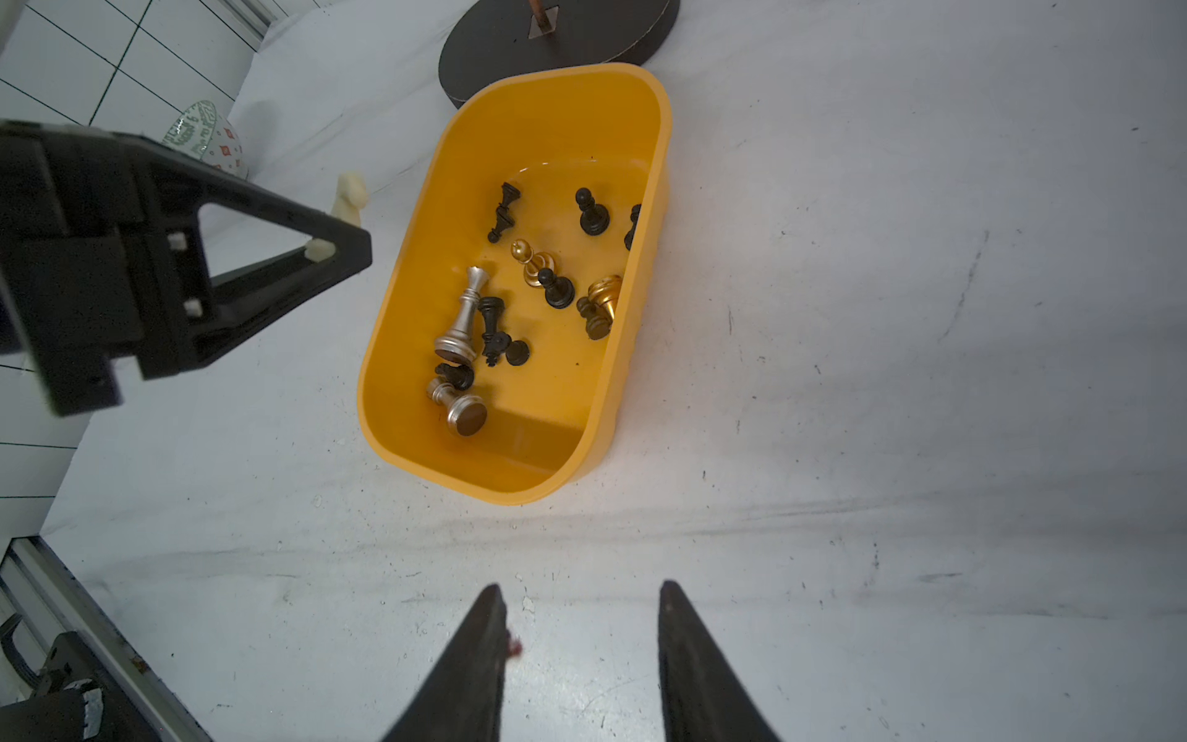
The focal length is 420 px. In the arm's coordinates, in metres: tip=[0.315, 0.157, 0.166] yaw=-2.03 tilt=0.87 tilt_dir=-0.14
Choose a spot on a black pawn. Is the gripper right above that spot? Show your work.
Black pawn: pixel (595, 217)
Where the gripper would land: (674, 565)
Error right in the picture: about -0.036 m
Error up in the picture: about 0.206 m
Picture right, in the arm's axes = (cos(yaw), sin(yaw)) = (cos(-2.03), sin(-2.03)) = (-0.443, -0.896)
Picture up, in the arm's axes = (-sin(yaw), cos(yaw)) = (0.896, -0.443)
Move = error right * picture right + error up * picture up = -0.036 * (-0.443, -0.896) + 0.206 * (0.896, -0.443) = (0.201, -0.059) m
Goal = tip + move = (0.315, 0.157) + (0.201, -0.059) = (0.516, 0.098) m
Length of the move = sqrt(0.201^2 + (-0.059)^2) = 0.209 m
Lined up (within 0.02 m)? 0.209 >= 0.02, so no
